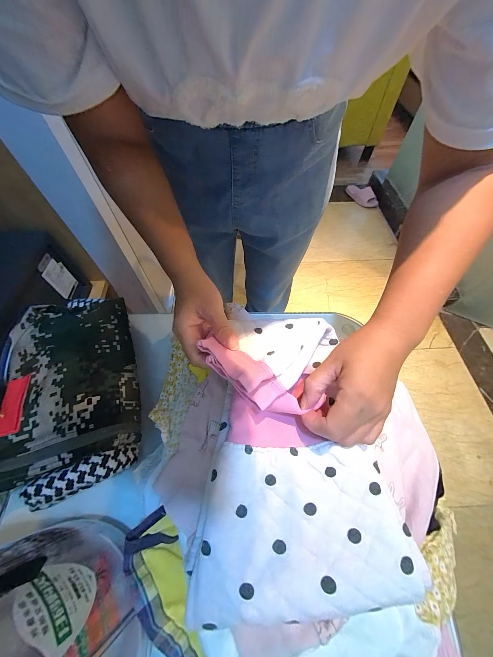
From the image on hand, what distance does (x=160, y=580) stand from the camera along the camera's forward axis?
23.1cm

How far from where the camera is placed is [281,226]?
0.439m

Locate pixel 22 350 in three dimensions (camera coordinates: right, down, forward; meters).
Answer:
(-0.334, 0.033, 0.349)

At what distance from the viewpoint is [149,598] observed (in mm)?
222

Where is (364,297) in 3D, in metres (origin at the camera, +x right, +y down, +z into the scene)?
(0.602, -0.162, 1.190)

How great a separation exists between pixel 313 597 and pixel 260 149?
467 millimetres

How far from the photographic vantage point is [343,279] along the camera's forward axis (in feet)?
4.153

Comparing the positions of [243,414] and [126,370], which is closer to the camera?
[243,414]

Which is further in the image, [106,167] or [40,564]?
[106,167]

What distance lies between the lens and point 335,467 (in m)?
0.218

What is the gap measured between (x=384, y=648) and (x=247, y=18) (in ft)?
1.694

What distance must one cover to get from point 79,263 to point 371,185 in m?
1.785

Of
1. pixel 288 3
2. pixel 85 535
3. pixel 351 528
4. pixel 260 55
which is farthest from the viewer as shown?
pixel 85 535

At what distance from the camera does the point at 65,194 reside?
0.521 meters

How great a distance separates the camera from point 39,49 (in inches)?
6.72

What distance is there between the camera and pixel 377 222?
1.488 meters

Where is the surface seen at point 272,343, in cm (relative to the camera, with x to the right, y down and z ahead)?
(2.8, 1.7, 25.8)

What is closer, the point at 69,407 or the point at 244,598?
the point at 244,598

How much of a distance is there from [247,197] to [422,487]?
47.8cm

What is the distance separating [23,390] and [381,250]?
5.199ft

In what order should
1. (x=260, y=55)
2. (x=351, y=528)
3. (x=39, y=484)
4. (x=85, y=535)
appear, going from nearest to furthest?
(x=260, y=55)
(x=351, y=528)
(x=85, y=535)
(x=39, y=484)

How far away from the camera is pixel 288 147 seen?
32.1 centimetres

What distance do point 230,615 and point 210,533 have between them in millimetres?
51
